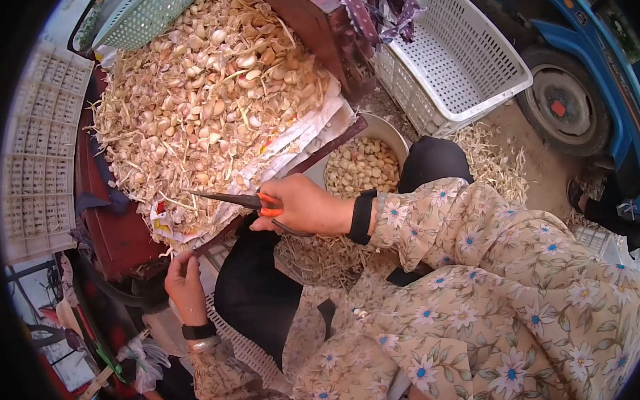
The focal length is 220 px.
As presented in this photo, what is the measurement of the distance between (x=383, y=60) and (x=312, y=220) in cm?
57.9

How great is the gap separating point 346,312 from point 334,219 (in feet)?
0.531

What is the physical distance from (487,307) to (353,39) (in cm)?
27.8

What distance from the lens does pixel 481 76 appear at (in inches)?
22.27

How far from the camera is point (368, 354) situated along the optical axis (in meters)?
0.175

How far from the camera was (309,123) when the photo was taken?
1.137ft

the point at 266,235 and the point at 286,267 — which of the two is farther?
the point at 286,267

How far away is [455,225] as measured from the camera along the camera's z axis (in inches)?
8.64

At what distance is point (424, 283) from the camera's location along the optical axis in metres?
0.219

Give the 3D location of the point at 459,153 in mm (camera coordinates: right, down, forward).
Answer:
(206, -70, 281)

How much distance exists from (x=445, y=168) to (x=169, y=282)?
441mm

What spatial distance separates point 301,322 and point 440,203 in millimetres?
330

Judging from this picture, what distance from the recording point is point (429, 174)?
0.897ft

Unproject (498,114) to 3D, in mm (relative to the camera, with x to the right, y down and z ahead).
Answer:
(712, -354, 637)

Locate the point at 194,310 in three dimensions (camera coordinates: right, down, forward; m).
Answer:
(-0.196, 0.166, 0.272)

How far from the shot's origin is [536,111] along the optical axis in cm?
52.5

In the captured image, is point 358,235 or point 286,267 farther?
point 286,267

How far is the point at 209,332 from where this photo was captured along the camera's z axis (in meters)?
0.288

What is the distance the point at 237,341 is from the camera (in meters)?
0.326

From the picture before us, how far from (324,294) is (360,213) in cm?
22.9
